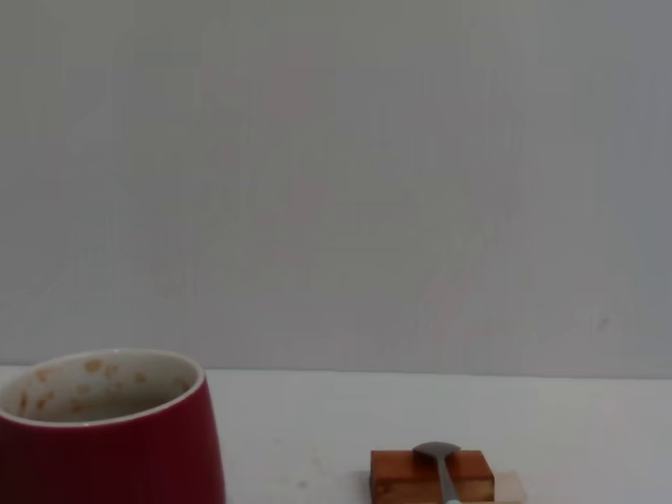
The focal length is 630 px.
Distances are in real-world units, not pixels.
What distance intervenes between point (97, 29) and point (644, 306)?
446 mm

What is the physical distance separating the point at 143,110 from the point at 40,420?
10.32 inches

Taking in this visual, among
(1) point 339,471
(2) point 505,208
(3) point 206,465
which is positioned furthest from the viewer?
(2) point 505,208

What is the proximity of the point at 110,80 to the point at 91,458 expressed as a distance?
316 mm

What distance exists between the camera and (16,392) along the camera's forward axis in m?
0.250

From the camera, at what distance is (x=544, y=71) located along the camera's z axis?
1.470 feet

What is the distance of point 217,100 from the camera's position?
0.456 metres

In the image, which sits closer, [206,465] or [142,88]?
[206,465]

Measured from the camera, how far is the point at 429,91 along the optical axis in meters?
0.452

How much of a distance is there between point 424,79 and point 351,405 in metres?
0.235

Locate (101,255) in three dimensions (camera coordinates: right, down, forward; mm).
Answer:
(-184, 2, 486)

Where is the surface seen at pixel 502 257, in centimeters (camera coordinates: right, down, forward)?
(12.0, 0.3, 48.1)

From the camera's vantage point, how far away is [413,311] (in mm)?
492

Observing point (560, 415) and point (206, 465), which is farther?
point (560, 415)

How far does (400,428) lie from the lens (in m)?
0.412

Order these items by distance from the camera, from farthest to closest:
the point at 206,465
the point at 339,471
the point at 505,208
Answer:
the point at 505,208 > the point at 339,471 > the point at 206,465

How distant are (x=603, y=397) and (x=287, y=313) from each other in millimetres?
242

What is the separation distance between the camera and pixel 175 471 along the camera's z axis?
233 millimetres

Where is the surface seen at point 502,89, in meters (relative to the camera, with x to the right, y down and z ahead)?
(0.112, -0.116, 0.451)

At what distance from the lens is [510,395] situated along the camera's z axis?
1.537 ft

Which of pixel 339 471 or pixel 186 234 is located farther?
pixel 186 234

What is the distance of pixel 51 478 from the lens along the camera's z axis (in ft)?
0.705

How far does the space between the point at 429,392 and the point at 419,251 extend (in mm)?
105
